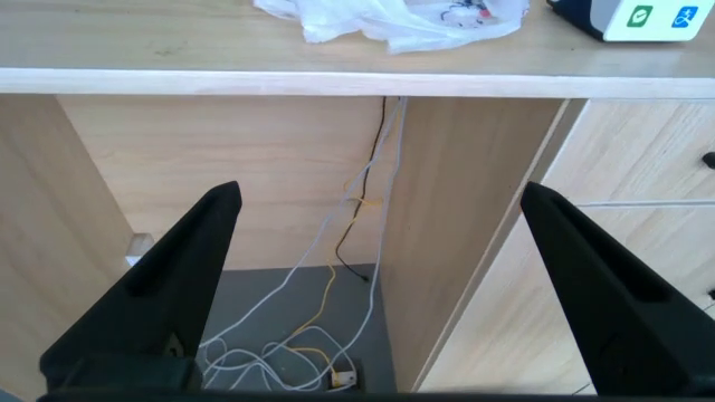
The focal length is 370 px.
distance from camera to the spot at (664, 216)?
Close to 472 mm.
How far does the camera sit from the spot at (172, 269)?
About 88 mm.
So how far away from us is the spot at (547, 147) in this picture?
I'd say 355 mm.
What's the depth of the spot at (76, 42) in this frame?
Looks like 279 mm.
